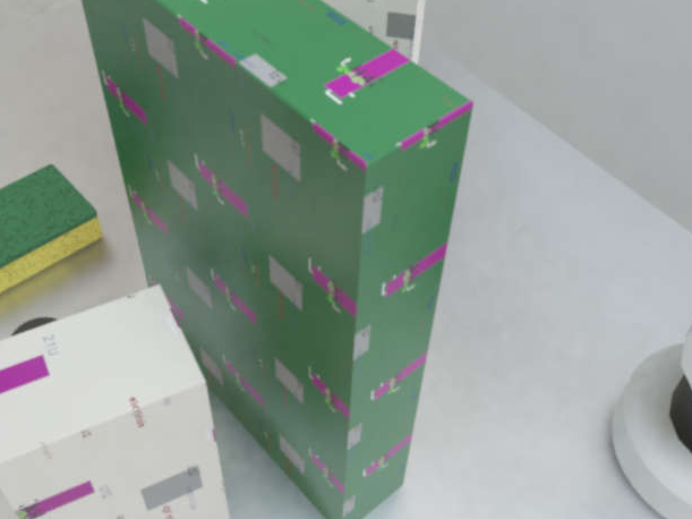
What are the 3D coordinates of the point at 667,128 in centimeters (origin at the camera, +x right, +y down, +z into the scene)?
(35.3, -14.4, 94.4)

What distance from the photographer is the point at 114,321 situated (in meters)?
0.408

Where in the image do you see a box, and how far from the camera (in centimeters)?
(100, 422), 37.3 centimeters

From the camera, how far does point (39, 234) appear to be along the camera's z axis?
2.002ft

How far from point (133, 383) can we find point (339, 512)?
0.521 feet

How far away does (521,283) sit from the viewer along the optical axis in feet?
2.073

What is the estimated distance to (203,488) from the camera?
1.516 feet

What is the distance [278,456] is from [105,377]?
16.2cm

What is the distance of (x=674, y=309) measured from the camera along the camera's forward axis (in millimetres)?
620

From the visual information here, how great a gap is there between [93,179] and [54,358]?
12.73 inches

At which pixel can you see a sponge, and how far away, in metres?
(14, 232), 0.610 metres

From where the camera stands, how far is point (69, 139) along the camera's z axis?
2.358 ft

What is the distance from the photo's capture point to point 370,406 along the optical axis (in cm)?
40.6

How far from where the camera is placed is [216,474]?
45.7 centimetres

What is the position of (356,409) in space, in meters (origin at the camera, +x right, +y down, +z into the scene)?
(0.005, 0.070, 0.396)
